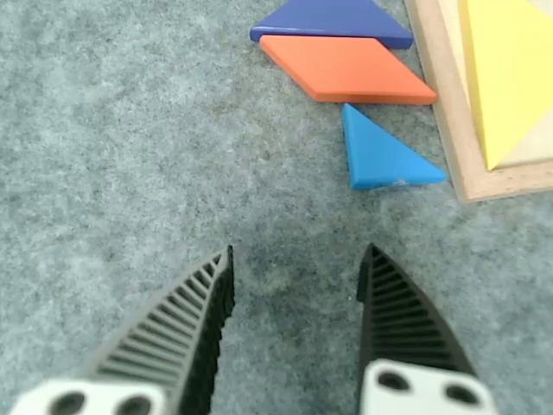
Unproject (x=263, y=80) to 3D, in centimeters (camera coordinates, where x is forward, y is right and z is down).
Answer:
(16.5, -0.5, -5.5)

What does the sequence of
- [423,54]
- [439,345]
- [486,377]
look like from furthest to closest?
[423,54]
[486,377]
[439,345]

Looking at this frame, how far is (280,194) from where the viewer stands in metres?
0.15

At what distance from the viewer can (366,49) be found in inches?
6.23

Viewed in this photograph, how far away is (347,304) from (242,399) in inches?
1.97

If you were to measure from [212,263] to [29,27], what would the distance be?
144mm

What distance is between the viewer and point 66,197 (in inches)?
6.14

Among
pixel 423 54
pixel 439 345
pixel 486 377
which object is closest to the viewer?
pixel 439 345

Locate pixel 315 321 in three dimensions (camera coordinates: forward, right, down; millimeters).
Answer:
(143, 15, 40)

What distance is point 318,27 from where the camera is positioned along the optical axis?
16.1 centimetres

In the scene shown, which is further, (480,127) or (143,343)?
(480,127)

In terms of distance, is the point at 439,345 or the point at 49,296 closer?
the point at 439,345

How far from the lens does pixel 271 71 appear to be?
6.53 inches

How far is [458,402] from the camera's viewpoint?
0.07m

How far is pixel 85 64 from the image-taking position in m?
0.17

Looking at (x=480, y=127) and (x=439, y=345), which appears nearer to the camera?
(x=439, y=345)

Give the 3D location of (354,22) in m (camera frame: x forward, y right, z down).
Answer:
(0.161, 0.032, -0.077)

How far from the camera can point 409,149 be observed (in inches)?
5.77

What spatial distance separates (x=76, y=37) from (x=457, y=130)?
0.542ft

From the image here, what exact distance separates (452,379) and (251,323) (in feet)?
0.27

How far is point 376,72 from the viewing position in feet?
0.51

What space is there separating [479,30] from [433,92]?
3.5cm
